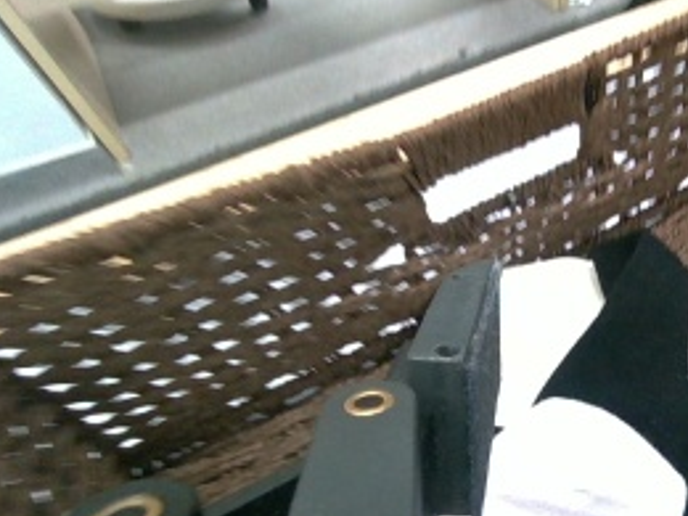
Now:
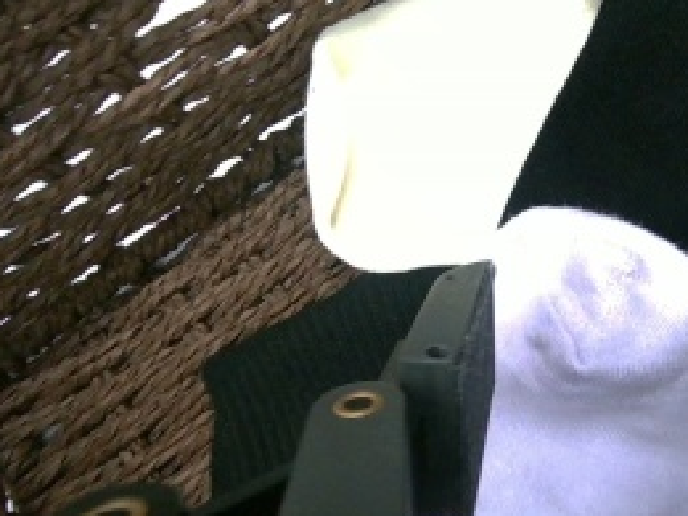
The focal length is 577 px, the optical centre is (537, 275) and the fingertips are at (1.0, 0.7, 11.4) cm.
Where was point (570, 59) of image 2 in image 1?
[587, 322]
